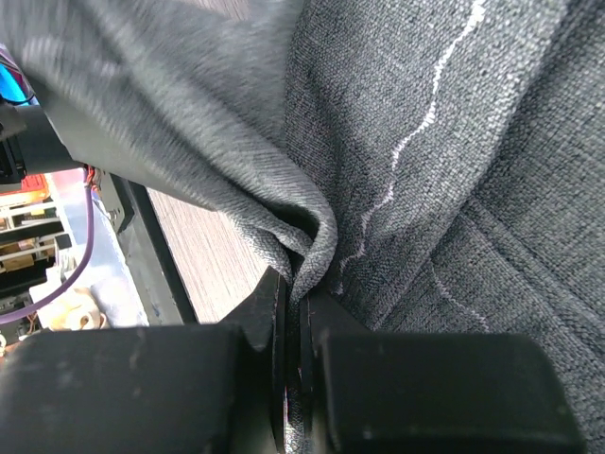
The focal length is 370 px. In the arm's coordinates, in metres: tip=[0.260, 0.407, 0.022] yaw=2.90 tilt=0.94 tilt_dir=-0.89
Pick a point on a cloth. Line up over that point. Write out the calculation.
Cloth: at (429, 131)
Where the gripper would land: (310, 265)
Error right in the picture ≈ 0.054 m
Error up in the picture ≈ 0.061 m
Picture right, in the arm's axes = (cos(yaw), sin(yaw)) = (cos(2.90), sin(2.90)) = (-0.971, 0.239)
Picture up, in the arm's axes = (-sin(yaw), cos(yaw)) = (-0.239, -0.971)
Move = error right × picture right + error up × picture up = 0.054 × (-0.971, 0.239) + 0.061 × (-0.239, -0.971) = (-0.067, -0.046) m
Goal = tip + move = (0.260, 0.407) + (-0.067, -0.046) = (0.193, 0.361) m
Length of the move = √((-0.067)² + (-0.046)²) = 0.081 m
Lined up before moving (within 0.02 m)? 0.081 ≥ 0.02, so no
